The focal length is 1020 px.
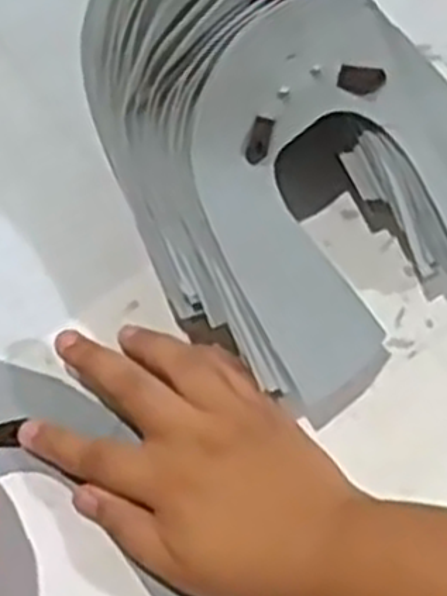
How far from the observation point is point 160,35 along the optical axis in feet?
1.432

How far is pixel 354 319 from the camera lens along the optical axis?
472mm

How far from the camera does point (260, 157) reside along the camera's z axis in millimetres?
454

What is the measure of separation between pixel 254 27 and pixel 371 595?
0.745 feet

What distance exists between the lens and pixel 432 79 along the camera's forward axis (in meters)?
0.474

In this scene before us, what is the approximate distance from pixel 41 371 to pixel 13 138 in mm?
122

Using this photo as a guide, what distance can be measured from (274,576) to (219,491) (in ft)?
0.125

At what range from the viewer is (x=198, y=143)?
442 mm

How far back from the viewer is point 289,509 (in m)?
0.425

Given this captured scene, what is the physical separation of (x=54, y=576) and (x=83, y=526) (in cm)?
2.4

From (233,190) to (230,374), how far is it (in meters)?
0.080

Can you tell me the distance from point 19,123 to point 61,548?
0.207 meters

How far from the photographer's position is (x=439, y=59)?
0.548 meters

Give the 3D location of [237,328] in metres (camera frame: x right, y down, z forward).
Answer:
(0.006, 0.013, 0.454)

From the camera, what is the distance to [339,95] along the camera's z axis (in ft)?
1.497

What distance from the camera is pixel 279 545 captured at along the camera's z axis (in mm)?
418

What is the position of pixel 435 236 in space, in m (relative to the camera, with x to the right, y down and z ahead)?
(0.097, -0.029, 0.482)

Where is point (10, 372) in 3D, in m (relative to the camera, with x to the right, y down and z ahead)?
(-0.098, 0.034, 0.474)
